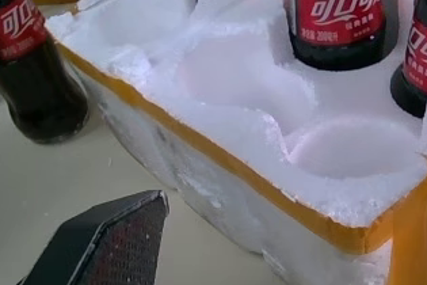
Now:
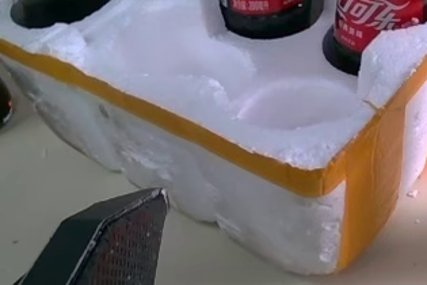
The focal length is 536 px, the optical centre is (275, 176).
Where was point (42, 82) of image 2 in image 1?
[109, 97]
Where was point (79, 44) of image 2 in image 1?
[143, 66]
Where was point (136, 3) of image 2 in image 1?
[206, 26]
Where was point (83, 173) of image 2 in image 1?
[143, 187]
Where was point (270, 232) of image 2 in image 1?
[313, 276]
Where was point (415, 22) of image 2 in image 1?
out of view
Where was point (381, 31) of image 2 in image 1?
out of view
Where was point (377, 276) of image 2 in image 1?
out of view
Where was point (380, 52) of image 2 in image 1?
out of view
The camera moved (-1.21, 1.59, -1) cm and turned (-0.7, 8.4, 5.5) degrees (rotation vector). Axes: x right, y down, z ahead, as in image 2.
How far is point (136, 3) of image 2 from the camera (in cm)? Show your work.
Same point in image 1: (206, 26)
Lens distortion: small
Corrected for the turn = (206, 26) rotated by (0.7, -8.4, -5.5) degrees = (109, 25)
Disparity in x = 109 − 136 = -27 px
Pixels from centre = 109 − 275 = -166 px
Depth = (focal length × move right − pixels from centre × move ahead) / disparity = (536 × (-1.21) − (-166) × (-1)) / (-27) = (-648.56 − 166) / (-27) = -814.56 / (-27) = 30.2 cm
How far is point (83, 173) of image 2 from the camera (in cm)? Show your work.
Same point in image 1: (143, 187)
Lens distortion: small
Corrected for the turn = (143, 187) rotated by (0.7, -8.4, -5.5) degrees = (58, 198)
Disparity in x = 58 − 83 = -25 px
Pixels from centre = 58 − 275 = -217 px
Depth = (focal length × move right − pixels from centre × move ahead) / disparity = (536 × (-1.21) − (-217) × (-1)) / (-25) = (-648.56 − 217) / (-25) = -865.56 / (-25) = 34.6 cm
